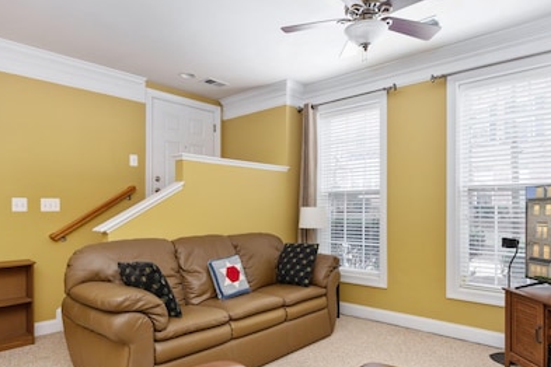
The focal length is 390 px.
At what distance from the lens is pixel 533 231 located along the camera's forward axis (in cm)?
292

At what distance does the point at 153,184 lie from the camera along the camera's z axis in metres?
4.93

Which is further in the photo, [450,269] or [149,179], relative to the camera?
[149,179]

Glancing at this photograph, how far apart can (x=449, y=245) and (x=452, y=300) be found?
53 centimetres

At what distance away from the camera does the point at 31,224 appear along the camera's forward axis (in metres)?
3.98

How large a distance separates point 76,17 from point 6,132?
4.61 ft

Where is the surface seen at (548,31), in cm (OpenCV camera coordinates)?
(229, -126, 315)

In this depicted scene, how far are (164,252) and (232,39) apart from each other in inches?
79.4

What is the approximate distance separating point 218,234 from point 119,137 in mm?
1708

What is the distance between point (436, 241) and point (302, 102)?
2.44m

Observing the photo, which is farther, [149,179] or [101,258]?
[149,179]

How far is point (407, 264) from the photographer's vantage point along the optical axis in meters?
3.98

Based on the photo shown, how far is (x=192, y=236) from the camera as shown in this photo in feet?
12.8

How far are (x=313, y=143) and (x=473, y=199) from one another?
1974 mm

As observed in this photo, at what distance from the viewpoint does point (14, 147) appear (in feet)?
12.8

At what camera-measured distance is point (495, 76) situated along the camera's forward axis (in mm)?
3471

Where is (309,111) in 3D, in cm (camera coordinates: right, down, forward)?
(43, -89, 485)

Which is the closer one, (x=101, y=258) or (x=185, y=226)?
(x=101, y=258)

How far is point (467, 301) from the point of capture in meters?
3.54

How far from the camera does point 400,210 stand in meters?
4.07

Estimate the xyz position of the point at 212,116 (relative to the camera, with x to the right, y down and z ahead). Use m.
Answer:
(-0.88, -0.94, 5.63)

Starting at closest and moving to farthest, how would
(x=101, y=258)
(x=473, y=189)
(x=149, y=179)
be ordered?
(x=101, y=258)
(x=473, y=189)
(x=149, y=179)

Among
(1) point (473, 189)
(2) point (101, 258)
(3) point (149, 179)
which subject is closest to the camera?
(2) point (101, 258)
